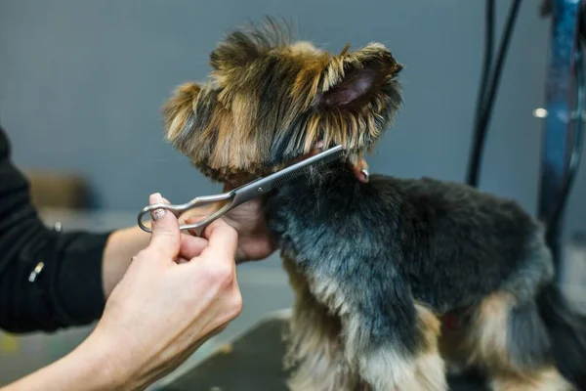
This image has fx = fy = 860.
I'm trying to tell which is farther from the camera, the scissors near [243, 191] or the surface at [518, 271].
surface at [518, 271]
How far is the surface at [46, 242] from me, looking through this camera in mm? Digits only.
934
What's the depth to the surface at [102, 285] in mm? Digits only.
881
